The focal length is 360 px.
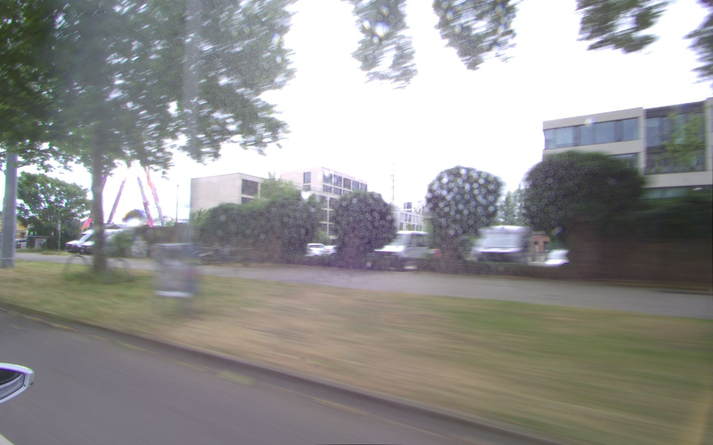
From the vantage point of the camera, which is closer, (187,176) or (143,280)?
(187,176)

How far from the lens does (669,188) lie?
1501 inches

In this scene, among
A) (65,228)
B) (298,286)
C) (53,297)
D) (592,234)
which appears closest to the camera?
(53,297)

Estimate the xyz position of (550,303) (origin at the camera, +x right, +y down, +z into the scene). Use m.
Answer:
(4.25, 1.58, 8.00)

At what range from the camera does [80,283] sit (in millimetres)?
10836

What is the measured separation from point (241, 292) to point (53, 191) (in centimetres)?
4753

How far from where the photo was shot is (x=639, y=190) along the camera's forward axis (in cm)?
1204

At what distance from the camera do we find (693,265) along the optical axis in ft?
36.5

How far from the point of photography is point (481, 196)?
14474 millimetres

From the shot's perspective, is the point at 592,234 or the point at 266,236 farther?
the point at 266,236

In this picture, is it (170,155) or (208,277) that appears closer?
(208,277)

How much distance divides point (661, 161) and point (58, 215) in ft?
227

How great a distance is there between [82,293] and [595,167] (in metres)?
15.1

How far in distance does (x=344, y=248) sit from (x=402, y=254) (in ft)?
13.2

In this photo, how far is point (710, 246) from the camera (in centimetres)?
1096

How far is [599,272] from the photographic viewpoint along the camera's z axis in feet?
40.5

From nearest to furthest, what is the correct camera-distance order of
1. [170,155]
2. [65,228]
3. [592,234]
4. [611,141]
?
[592,234]
[170,155]
[65,228]
[611,141]

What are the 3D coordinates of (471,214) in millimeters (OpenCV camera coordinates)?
(4637, -589, 14797)

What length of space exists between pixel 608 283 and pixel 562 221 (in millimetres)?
2432

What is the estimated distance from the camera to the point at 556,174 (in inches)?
531

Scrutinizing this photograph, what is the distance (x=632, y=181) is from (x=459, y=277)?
642cm

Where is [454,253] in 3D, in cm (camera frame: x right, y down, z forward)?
(395, 93, 1481)

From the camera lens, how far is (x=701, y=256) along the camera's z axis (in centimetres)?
1104
